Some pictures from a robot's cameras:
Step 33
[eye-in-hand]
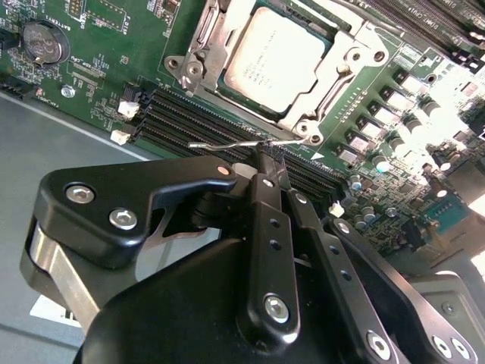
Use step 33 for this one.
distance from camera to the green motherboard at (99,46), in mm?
164
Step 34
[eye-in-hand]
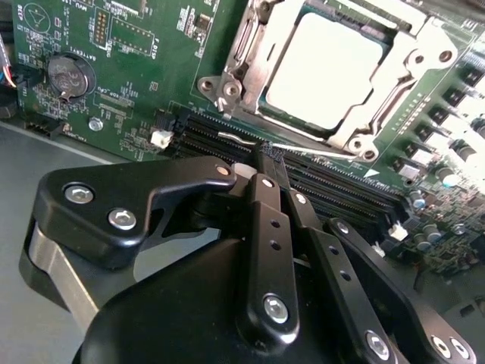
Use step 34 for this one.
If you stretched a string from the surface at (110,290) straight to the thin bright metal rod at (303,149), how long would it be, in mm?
124
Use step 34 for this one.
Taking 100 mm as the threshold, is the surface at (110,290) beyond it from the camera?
No
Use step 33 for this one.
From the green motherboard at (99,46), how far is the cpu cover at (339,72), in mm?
131
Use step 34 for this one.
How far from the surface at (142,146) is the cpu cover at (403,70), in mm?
141
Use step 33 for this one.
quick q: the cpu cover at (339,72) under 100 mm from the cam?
No
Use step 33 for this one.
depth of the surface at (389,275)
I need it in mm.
100
